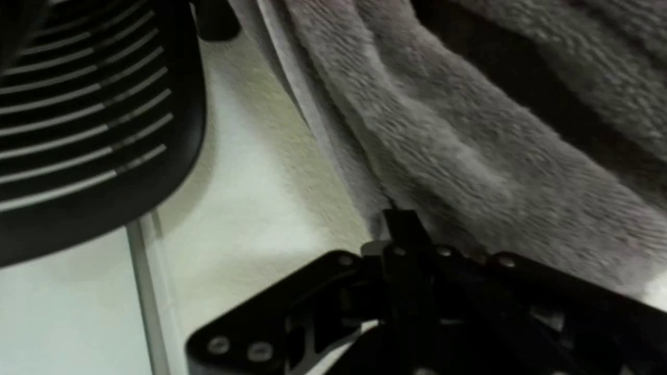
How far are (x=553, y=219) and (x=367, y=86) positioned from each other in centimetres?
8.8

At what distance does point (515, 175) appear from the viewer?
0.474 feet

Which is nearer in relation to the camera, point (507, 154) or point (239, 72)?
point (507, 154)

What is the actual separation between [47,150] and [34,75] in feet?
0.358

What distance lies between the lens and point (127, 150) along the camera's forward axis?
402 millimetres

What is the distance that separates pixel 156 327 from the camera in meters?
0.533

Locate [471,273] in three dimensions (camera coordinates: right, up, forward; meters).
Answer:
(0.039, -0.024, 0.109)

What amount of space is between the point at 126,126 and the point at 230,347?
0.399 metres

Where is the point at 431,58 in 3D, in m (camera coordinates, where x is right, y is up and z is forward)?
(0.038, 0.051, 0.149)

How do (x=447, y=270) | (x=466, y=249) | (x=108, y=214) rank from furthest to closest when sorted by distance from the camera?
(x=108, y=214)
(x=466, y=249)
(x=447, y=270)

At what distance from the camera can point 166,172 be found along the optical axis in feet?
1.282

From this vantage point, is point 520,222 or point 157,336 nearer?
point 520,222

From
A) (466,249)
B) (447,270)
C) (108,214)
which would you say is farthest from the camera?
(108,214)

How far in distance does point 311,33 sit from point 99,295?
0.620 m

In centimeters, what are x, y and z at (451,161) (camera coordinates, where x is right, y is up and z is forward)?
(4.6, 1.1, 15.1)

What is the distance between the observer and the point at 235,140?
472 mm

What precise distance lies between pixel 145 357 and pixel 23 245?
25.1 centimetres

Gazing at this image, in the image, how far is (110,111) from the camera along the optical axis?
1.389 feet

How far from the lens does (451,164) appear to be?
0.495 feet

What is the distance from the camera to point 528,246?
142 millimetres

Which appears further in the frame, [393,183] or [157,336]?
[157,336]

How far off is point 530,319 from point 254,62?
0.435 m

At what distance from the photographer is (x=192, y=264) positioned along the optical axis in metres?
0.506
